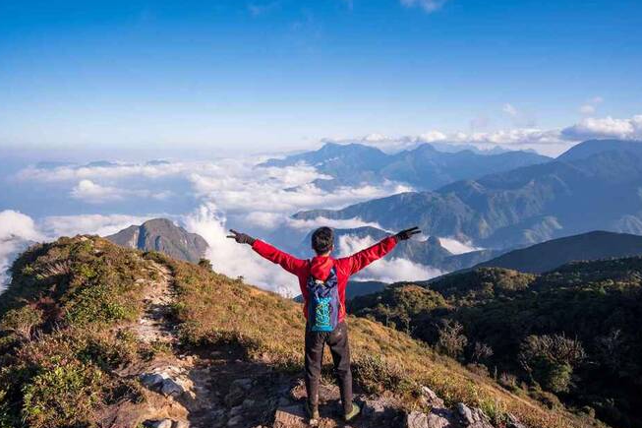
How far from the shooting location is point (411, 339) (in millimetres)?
32123

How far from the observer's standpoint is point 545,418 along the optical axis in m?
6.83

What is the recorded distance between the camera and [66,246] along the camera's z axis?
20.0 meters

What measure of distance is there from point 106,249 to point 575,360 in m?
36.1

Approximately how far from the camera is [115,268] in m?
15.1

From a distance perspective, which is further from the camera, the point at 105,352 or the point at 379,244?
the point at 105,352

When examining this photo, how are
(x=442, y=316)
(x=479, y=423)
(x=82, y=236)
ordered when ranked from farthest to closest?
1. (x=442, y=316)
2. (x=82, y=236)
3. (x=479, y=423)

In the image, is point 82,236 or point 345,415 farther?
point 82,236

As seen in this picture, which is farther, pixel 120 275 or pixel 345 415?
pixel 120 275

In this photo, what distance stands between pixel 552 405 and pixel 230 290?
2054cm

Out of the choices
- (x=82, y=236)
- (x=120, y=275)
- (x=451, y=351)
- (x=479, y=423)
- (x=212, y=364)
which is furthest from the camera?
(x=451, y=351)

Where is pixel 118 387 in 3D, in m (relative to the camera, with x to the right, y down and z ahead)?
(-3.78, 3.23, 6.77)

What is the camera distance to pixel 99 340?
842 cm

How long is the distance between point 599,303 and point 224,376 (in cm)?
4707

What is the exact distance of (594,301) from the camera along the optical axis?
41.4m

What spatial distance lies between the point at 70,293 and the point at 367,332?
61.8 feet

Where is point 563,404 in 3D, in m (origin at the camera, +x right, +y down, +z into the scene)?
(15.71, 12.35, 23.46)

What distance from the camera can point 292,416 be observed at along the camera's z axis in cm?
588

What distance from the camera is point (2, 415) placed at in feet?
20.3

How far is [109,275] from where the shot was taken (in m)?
14.1

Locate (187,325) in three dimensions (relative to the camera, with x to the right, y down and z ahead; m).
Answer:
(-3.79, 3.16, 10.29)

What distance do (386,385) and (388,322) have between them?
42.7m

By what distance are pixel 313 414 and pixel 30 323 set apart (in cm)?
1060
